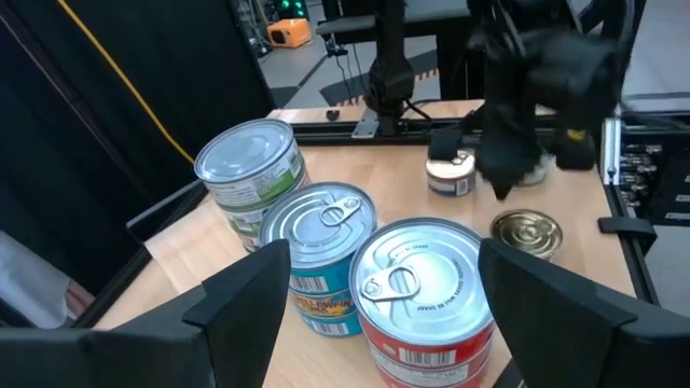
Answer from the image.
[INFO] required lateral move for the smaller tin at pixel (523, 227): Right
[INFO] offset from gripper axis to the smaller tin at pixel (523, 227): Right: 223 mm, down: 140 mm
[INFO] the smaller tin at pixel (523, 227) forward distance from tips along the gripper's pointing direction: 326 mm
